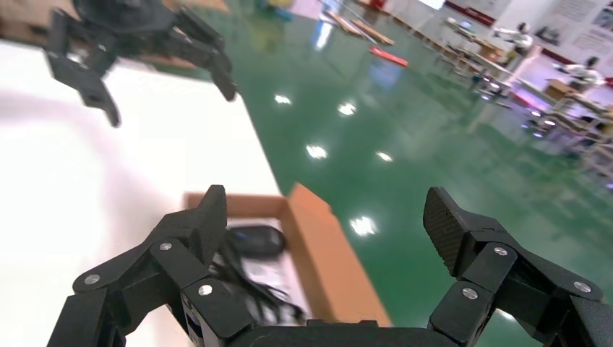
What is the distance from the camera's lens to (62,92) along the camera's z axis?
0.637 m

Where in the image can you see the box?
(329, 257)

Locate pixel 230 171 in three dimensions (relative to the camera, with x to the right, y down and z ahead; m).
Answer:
(-0.155, -0.011, 0.633)

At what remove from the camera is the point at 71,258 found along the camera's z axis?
0.414m

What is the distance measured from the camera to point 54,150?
52.7 cm

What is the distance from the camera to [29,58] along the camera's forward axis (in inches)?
26.71

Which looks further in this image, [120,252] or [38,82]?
[38,82]

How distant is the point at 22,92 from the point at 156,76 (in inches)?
10.63

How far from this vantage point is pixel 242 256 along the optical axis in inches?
19.62

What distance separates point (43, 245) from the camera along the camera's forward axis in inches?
16.32

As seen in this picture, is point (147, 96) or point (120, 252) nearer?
point (120, 252)

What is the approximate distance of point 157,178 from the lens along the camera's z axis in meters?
0.560

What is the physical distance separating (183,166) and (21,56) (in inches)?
17.95

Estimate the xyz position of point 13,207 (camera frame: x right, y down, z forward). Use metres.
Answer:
(-0.412, 0.043, 0.436)

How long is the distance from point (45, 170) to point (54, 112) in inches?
6.29

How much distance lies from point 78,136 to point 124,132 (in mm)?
76

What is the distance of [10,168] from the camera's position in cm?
47.9
